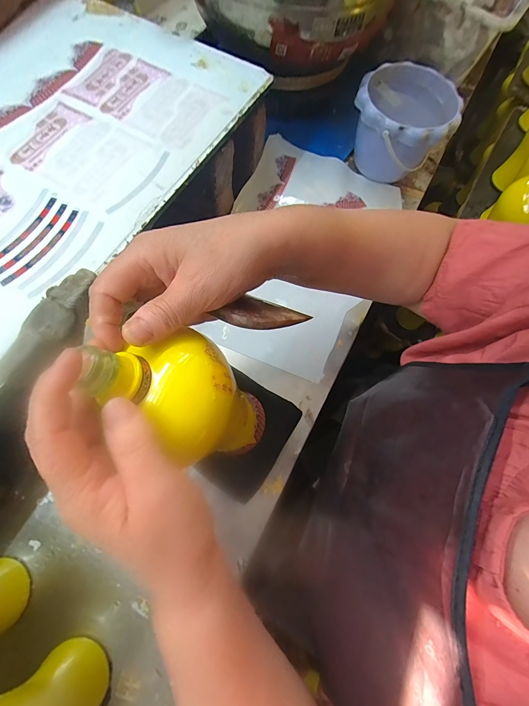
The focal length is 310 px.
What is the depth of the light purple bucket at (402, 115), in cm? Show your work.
Endpoints: (395, 62), (395, 183)
Real span ~ 19.9 cm
Span in pixels = 183 - 62 = 121 px
Depth = focal length * real span / span in pixels = 310 * 19.9 / 121 = 51.0 cm
